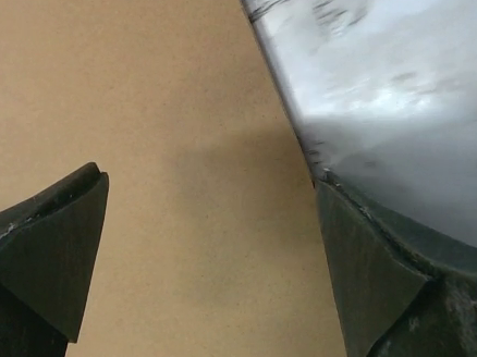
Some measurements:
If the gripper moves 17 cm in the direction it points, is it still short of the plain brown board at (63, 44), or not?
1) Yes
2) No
2

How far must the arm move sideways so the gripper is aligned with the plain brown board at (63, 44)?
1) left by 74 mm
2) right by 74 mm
1

